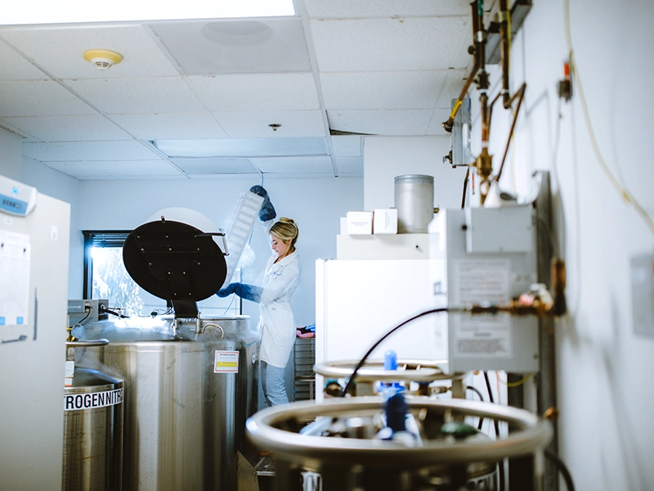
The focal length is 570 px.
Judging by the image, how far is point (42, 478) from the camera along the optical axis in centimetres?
185

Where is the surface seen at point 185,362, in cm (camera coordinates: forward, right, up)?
(286, -72, -59)

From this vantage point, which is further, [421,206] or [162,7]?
[421,206]

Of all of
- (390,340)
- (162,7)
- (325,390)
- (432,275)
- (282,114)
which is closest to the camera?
(325,390)

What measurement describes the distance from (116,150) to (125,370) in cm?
182

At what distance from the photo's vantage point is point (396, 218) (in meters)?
2.62

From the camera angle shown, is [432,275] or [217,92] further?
[217,92]

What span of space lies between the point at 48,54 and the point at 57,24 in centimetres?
32

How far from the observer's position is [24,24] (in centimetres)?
211

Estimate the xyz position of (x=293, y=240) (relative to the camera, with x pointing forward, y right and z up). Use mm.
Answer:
(4175, -244, 39)

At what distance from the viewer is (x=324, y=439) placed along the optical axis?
73 cm

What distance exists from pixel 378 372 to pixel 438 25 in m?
1.39

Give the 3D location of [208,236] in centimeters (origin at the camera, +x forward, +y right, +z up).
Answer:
(293, -62, 4)

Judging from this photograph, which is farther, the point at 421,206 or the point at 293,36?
the point at 421,206

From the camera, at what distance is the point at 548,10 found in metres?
1.61

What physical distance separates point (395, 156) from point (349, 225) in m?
1.14

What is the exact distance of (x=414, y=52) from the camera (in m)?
2.41

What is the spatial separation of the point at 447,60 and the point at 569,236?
1.34 meters

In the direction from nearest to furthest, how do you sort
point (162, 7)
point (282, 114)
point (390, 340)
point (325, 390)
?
point (325, 390)
point (162, 7)
point (390, 340)
point (282, 114)

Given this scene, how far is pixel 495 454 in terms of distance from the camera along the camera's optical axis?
27.6 inches

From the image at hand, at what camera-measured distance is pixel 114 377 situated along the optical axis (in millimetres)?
2741

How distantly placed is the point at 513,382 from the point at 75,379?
192cm

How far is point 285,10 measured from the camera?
2048 millimetres
